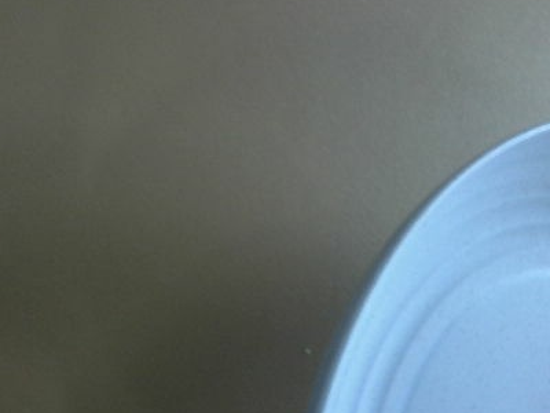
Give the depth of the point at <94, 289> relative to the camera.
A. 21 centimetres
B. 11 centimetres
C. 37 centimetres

A. 21 centimetres

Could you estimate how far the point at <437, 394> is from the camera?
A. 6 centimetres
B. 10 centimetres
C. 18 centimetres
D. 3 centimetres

C. 18 centimetres

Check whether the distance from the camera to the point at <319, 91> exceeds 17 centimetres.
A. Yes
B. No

A. Yes

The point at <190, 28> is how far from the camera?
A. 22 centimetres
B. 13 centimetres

A. 22 centimetres

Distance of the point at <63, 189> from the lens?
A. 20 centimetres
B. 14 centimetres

A. 20 centimetres

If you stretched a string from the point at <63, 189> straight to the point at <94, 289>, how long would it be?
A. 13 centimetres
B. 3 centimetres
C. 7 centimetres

B. 3 centimetres

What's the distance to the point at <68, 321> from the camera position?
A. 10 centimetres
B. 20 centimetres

B. 20 centimetres

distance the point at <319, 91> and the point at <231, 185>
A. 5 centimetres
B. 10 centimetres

A. 5 centimetres

